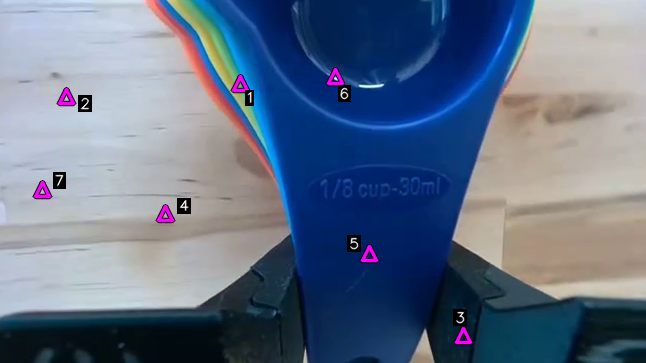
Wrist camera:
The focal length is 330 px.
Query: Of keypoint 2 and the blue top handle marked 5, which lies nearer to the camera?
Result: blue top handle marked 5
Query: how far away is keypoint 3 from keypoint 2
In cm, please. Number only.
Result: 16
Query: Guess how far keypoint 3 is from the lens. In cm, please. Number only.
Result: 7
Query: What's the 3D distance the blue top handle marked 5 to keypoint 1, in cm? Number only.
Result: 5
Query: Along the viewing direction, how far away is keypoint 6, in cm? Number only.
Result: 7
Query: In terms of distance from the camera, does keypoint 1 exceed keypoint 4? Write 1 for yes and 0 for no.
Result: 0
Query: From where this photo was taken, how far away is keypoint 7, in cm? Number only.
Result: 14
